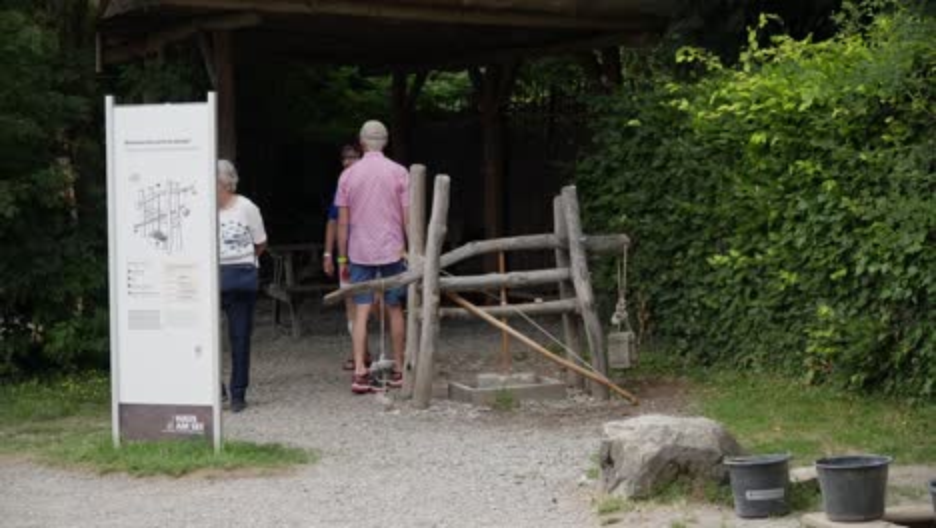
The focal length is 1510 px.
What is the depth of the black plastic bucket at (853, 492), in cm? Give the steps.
Edge pixels: (814, 463), (890, 463)
Real size ≈ 31.0 cm
Size in pixels = 890 - 814 = 76 px
Depth = focal length * real size / size in pixels = 1510 * 31.0 / 76 = 615.9 cm
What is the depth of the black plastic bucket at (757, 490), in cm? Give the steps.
Edge pixels: (723, 463), (789, 463)
Real size ≈ 28.8 cm
Size in pixels = 789 - 723 = 66 px
Depth = focal length * real size / size in pixels = 1510 * 28.8 / 66 = 658.9 cm
